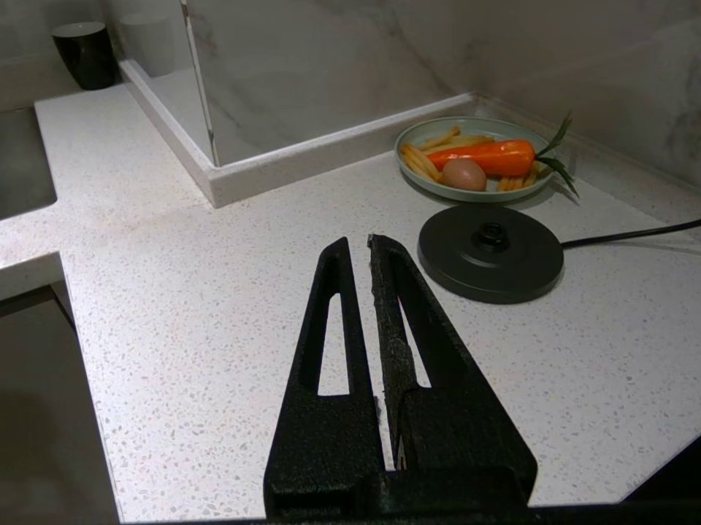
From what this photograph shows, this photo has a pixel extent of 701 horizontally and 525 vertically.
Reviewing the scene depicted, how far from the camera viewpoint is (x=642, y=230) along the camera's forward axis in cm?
48.9

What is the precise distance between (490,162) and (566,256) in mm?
144

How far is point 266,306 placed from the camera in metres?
0.432

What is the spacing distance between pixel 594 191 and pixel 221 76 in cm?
44.3

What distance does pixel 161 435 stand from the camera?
1.102 feet

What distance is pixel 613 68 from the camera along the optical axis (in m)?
0.532

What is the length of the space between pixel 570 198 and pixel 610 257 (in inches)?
4.05

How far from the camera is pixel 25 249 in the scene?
498 mm

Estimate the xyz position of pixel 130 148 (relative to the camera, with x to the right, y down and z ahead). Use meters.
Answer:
(-0.319, -0.165, 0.668)

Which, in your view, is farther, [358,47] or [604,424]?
[358,47]

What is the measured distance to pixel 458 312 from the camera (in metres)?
0.428

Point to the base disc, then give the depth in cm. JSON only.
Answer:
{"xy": [491, 251], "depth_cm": 46.0}

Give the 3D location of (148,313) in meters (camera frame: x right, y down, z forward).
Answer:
(-0.187, 0.047, 0.426)

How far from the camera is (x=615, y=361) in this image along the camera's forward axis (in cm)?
38.7

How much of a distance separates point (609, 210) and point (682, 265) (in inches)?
3.85

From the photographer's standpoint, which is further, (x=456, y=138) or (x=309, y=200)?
(x=456, y=138)

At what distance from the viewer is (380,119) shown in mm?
633

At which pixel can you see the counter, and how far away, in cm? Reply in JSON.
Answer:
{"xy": [211, 314], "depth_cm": 42.5}

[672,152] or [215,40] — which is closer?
[215,40]
